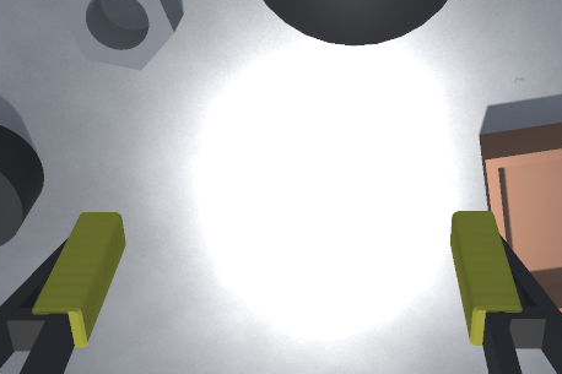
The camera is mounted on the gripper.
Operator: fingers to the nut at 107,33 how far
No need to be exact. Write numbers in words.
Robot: Fifteen centimetres
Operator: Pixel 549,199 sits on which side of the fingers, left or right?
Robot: Right
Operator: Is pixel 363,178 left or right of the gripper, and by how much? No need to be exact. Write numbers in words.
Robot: Two centimetres right
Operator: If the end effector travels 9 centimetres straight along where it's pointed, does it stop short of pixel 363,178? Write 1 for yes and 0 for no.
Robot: 1
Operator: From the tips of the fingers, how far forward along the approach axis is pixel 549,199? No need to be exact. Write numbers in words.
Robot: Thirteen centimetres
